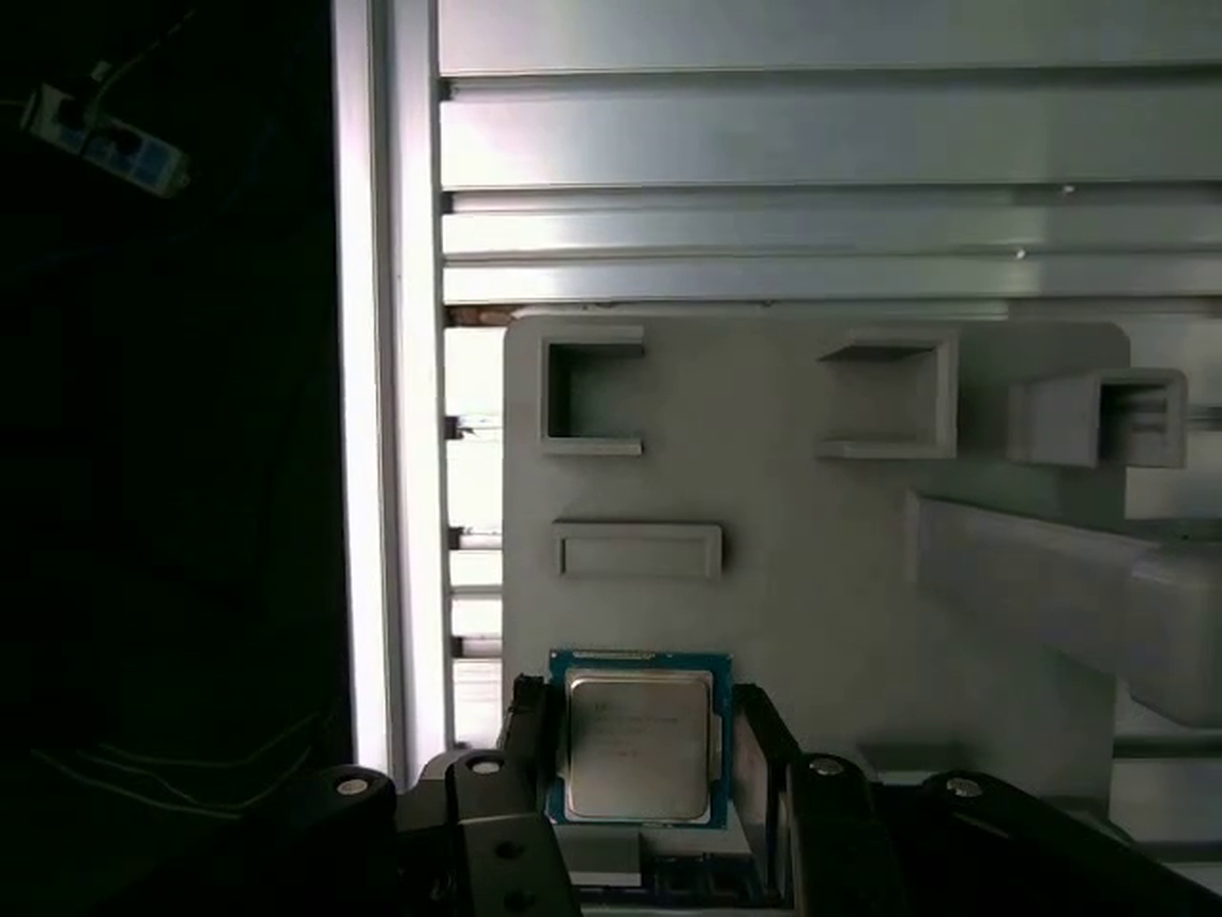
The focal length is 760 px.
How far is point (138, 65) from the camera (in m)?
1.087
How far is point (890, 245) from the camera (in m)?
0.266
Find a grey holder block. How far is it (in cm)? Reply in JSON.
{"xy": [1110, 415], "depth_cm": 24.4}
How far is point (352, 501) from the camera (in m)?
0.274
